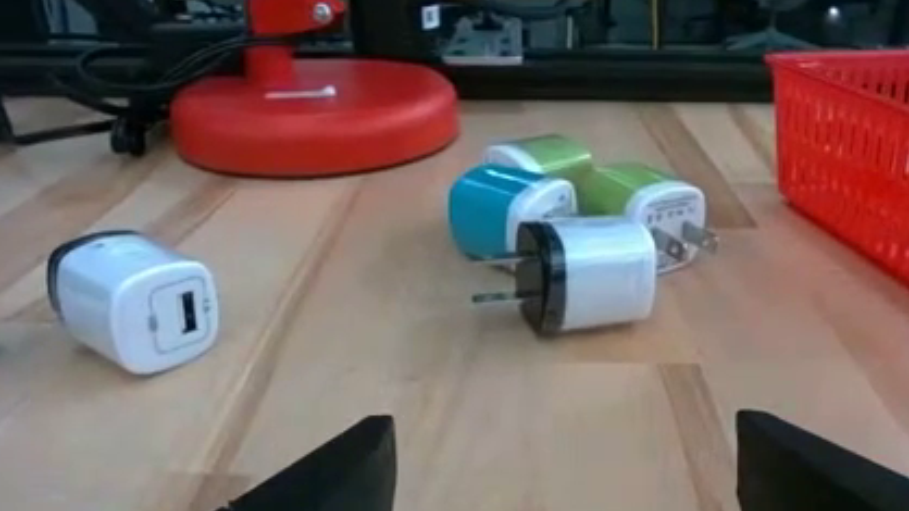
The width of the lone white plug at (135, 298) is 3.3 cm.
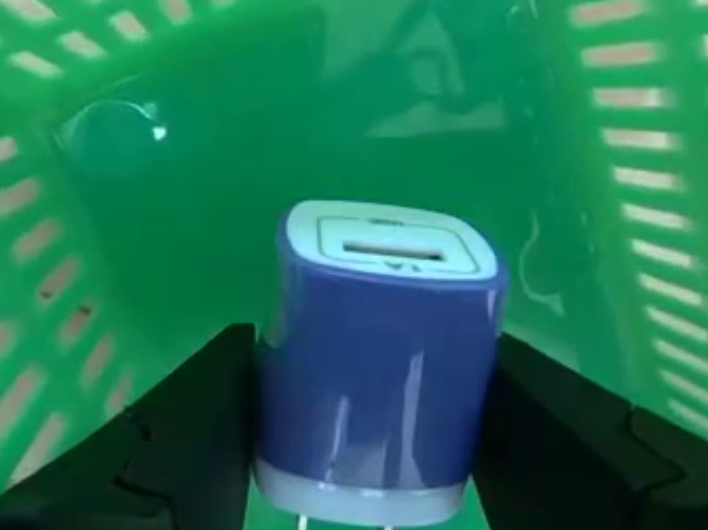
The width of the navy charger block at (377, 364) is 2.9 cm.
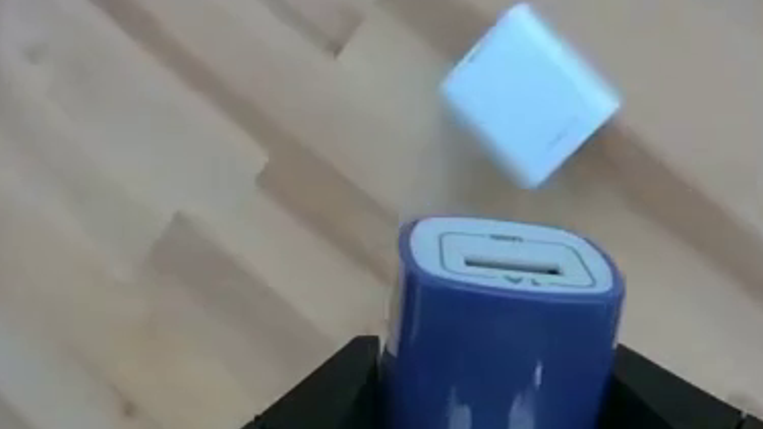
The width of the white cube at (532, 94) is 4.4 cm.
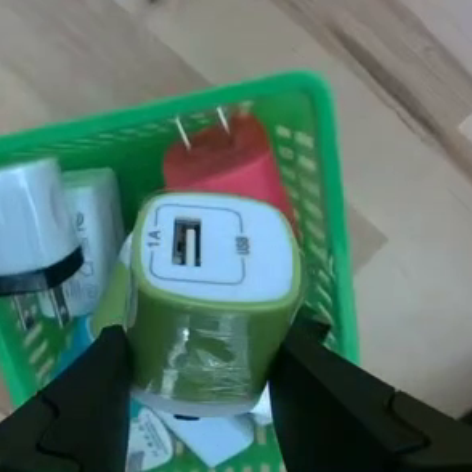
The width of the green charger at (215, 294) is 2.8 cm.
